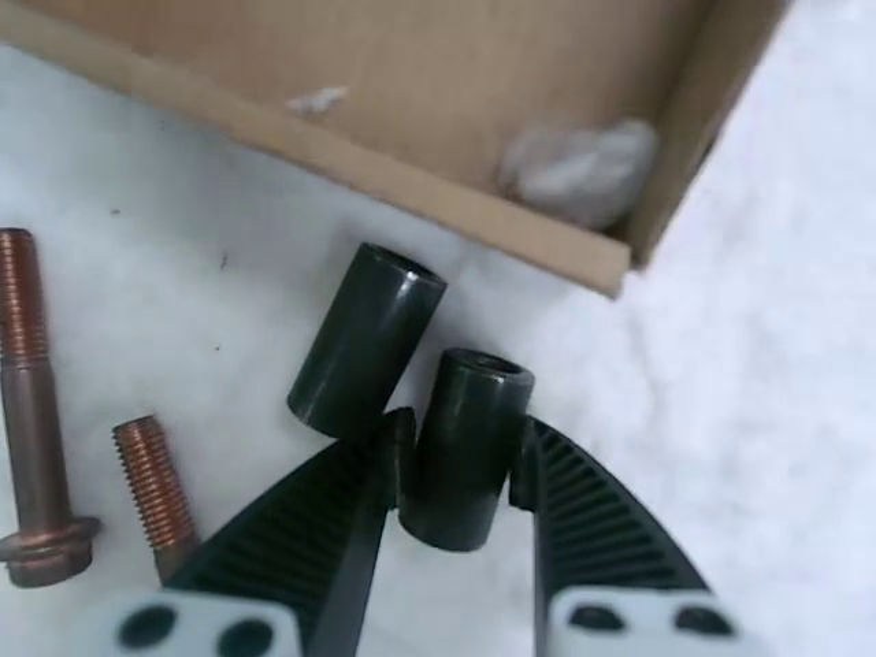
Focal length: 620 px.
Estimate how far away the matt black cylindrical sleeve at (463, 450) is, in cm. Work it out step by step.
Physical span ≈ 1.9 cm
Opposite edges: (418, 435), (511, 467)
Span in the image = √((511 - 418)² + (467 - 435)²) = 98 px
Depth = focal length × physical span / span in the image = 620 × 1.9 / 98 = 12.0 cm
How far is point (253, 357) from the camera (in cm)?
13.8
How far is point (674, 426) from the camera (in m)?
0.133
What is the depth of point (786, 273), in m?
0.127
